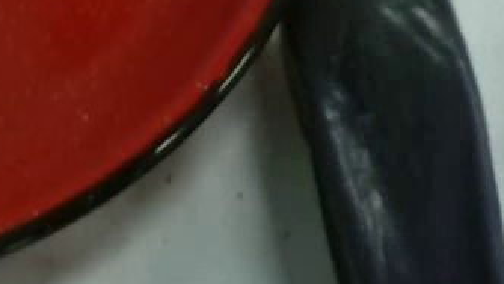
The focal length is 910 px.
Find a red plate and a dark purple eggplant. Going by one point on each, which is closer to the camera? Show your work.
Red plate: at (27, 27), depth ≈ 22.8 cm
Dark purple eggplant: at (379, 73), depth ≈ 19.8 cm
Comparison: 19.8 < 22.8
Closer: dark purple eggplant
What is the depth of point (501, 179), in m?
0.23
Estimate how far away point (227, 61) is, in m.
0.20
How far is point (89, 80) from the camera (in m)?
0.22
